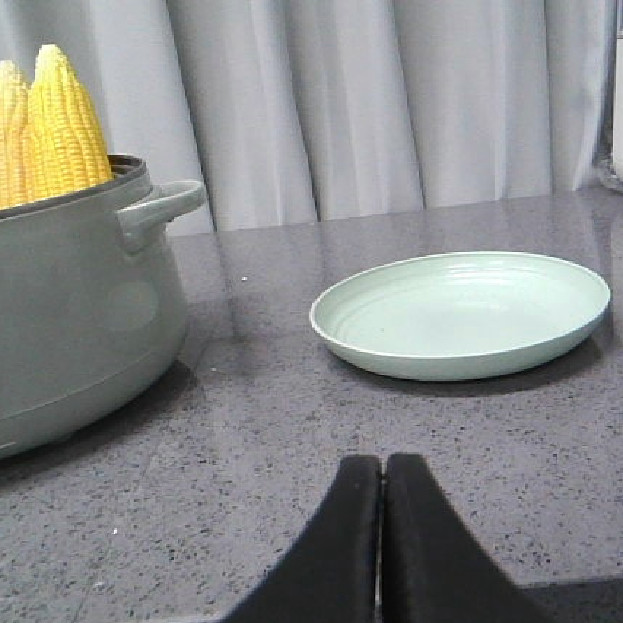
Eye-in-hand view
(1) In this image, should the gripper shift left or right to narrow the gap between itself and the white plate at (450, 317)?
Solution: right
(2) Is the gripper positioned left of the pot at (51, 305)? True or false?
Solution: false
